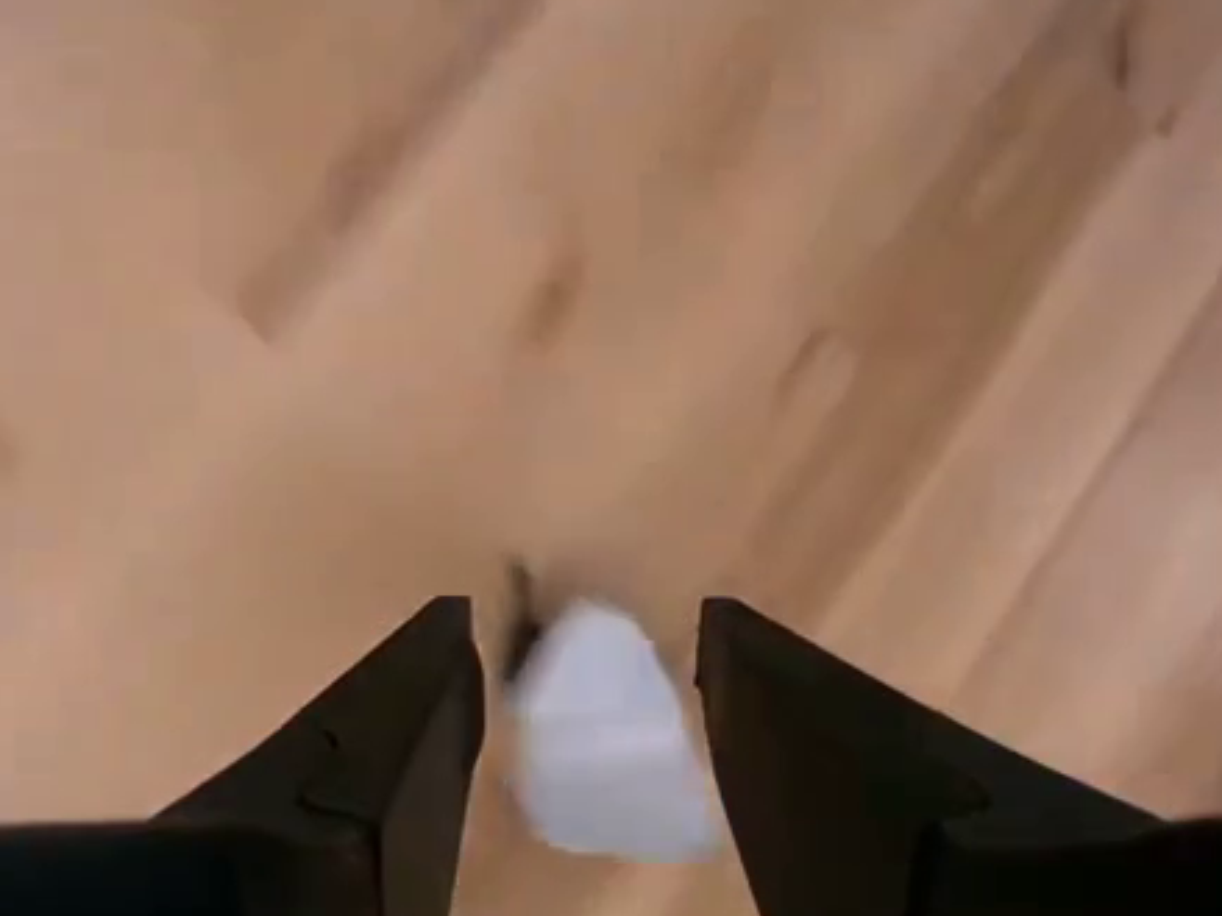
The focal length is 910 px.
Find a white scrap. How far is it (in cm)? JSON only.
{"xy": [594, 725], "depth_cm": 21.7}
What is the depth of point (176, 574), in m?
0.220
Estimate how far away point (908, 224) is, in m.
0.263
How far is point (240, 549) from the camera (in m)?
0.223
